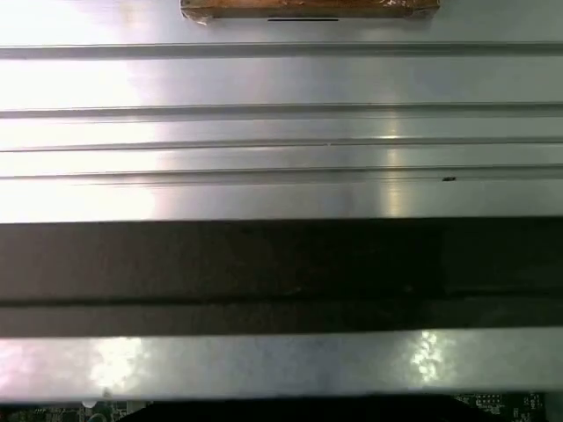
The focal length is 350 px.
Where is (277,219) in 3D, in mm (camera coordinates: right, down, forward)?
(-1, 3, 219)

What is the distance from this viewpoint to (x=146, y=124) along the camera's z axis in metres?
0.22

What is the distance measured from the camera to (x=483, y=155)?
22.2 cm

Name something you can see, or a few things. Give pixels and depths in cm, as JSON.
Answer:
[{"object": "slatted table", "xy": [281, 132], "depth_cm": 21.9}]

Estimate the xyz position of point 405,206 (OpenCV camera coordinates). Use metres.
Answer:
(0.080, -0.005, 0.221)

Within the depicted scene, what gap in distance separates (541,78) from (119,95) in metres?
0.27

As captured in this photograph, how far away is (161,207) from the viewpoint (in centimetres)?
21.8

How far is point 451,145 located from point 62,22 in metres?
0.26

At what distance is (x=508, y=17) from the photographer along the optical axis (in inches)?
8.64

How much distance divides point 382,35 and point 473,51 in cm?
5.9

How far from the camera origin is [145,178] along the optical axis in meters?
0.22

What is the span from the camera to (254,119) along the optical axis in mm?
218

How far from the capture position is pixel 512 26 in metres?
0.22

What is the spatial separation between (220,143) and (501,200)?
0.18m

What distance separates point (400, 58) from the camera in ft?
0.72
